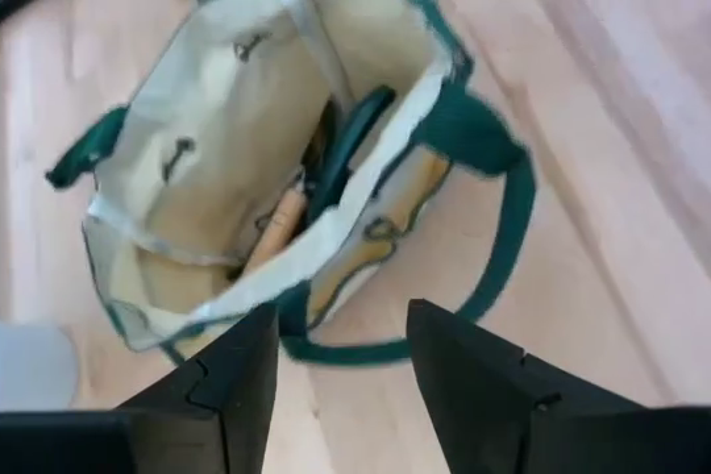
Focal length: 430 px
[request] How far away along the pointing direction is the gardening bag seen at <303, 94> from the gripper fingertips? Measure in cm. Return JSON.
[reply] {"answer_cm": 18.3}
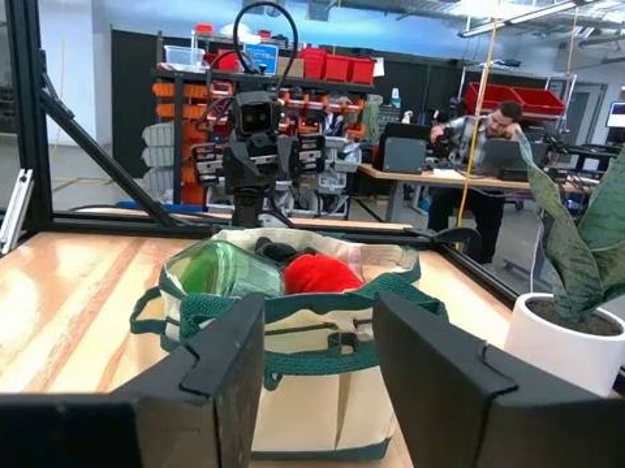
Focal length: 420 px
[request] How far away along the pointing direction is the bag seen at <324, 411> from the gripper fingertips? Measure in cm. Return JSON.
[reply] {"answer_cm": 12.5}
